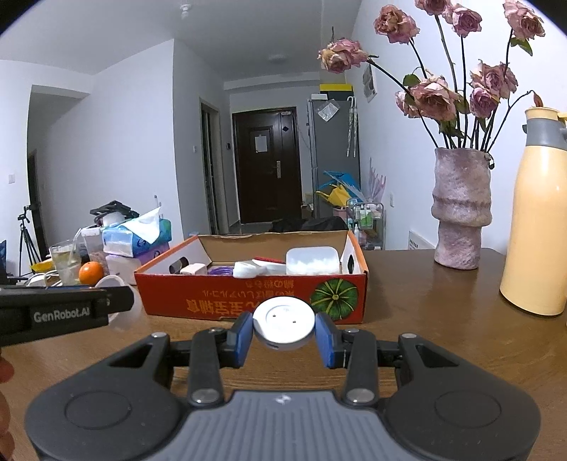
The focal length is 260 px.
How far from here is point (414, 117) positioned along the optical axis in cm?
46.5

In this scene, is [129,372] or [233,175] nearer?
[129,372]

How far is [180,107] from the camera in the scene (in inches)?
100.28

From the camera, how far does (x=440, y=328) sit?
0.947 feet

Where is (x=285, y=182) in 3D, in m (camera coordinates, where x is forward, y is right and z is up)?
(4.684, 0.019, 1.340)

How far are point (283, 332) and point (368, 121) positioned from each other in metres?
2.57

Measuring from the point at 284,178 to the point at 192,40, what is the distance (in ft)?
9.58

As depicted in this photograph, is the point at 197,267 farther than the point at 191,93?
No

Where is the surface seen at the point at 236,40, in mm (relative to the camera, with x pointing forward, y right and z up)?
(2446, -598, 2697)

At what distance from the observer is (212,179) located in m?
3.81

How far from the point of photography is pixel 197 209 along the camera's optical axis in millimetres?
3210

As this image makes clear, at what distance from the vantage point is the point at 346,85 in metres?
2.64

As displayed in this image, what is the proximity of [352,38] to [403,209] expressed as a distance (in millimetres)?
2210

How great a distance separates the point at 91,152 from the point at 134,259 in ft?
10.62

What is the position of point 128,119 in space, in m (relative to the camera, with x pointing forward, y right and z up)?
(2.375, -1.807, 1.585)

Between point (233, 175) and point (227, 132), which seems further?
point (233, 175)

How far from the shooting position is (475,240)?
431mm

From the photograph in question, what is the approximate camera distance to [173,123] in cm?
241.5

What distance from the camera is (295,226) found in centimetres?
161.0

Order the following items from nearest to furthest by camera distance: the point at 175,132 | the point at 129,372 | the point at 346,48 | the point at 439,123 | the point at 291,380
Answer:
the point at 129,372, the point at 291,380, the point at 346,48, the point at 439,123, the point at 175,132

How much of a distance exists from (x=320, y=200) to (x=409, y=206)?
162.3 centimetres

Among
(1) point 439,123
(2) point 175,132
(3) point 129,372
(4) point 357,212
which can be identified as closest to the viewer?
(3) point 129,372

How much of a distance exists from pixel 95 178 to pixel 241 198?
107.36 inches
